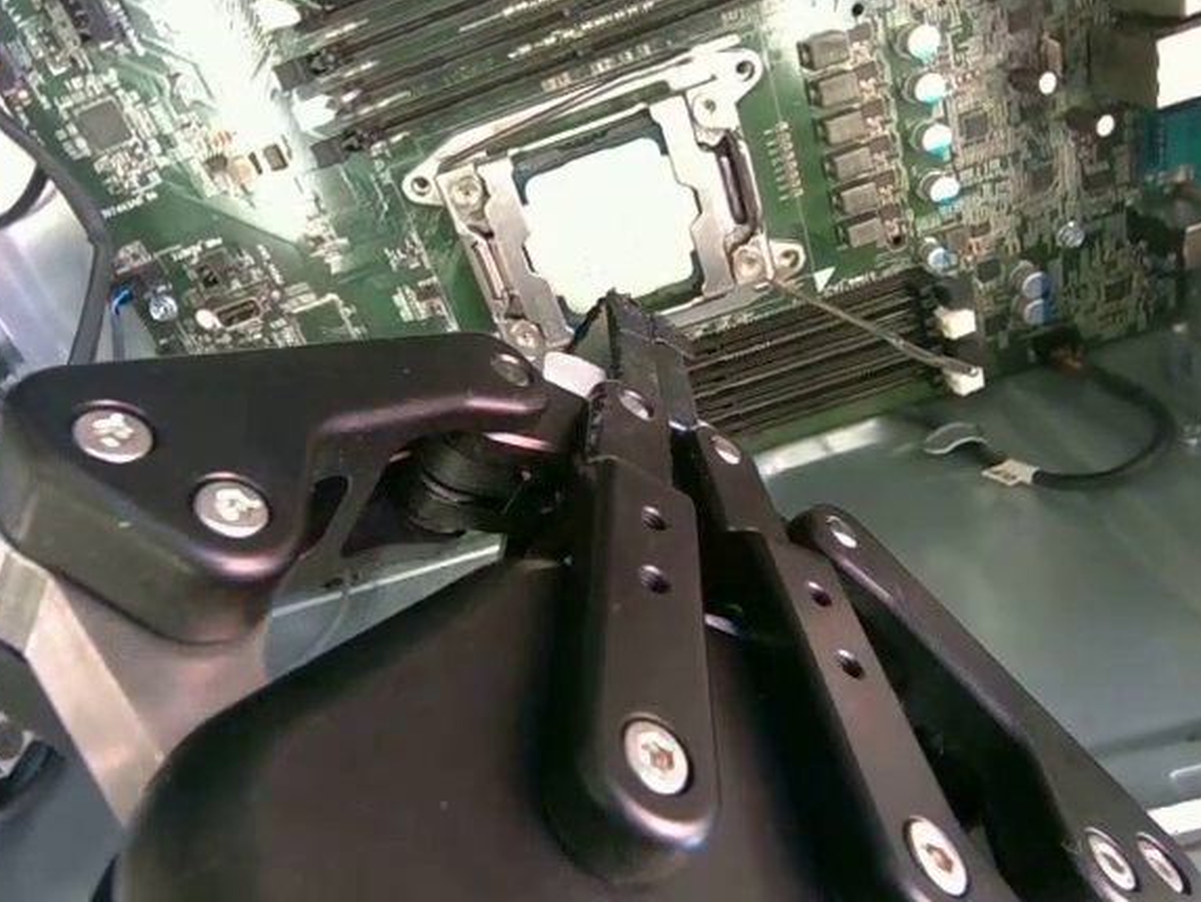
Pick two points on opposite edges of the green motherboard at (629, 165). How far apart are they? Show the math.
True span ≈ 30.4 cm
Endpoints: (70, 165), (1145, 165)
Apparent span = 1145 − 70 = 1075 px
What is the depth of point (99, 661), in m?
0.065
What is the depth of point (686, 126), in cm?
22.2
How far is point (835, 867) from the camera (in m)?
0.066
